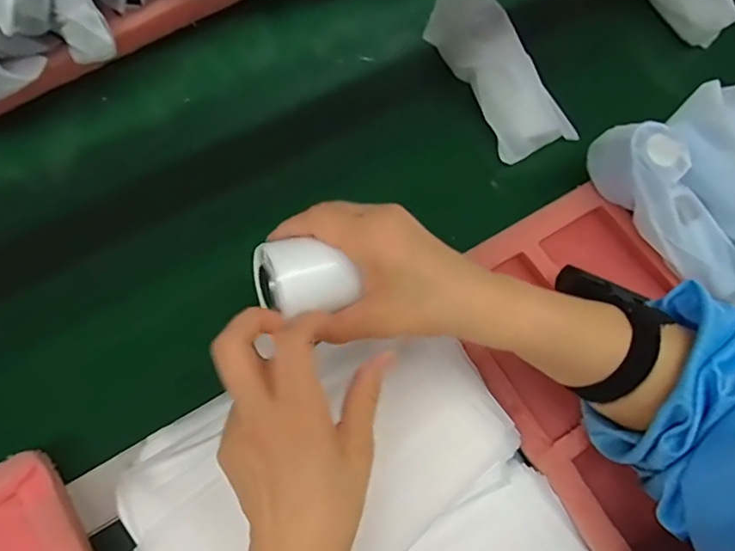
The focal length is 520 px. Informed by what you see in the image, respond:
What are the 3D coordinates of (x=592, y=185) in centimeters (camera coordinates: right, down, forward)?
(20.5, -8.2, 47.9)

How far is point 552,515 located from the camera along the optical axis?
0.380m

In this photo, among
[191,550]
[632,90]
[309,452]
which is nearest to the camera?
[309,452]

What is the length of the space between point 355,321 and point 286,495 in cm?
10.0

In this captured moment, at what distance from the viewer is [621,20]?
650 millimetres

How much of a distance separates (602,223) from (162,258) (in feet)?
1.421

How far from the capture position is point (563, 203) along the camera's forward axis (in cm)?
49.2

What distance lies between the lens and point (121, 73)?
1.944ft

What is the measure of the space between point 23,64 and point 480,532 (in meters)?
0.591

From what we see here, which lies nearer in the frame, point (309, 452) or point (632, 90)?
point (309, 452)

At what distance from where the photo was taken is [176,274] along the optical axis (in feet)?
1.800

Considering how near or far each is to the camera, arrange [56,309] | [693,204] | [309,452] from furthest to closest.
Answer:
[56,309] → [693,204] → [309,452]

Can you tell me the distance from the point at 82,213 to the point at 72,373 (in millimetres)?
250

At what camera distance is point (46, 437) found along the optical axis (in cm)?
43.8

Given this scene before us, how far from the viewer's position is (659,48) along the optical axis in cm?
62.9

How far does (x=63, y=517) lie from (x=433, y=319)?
0.950 ft

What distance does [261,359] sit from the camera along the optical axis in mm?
278

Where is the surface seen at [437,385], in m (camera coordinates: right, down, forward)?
(0.051, 0.080, 0.378)

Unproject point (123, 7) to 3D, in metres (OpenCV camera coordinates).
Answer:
(-0.257, -0.283, 0.553)

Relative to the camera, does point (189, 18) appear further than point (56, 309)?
Yes

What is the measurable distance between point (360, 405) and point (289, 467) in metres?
0.054

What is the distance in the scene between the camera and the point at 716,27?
552mm

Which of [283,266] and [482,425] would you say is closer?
[283,266]
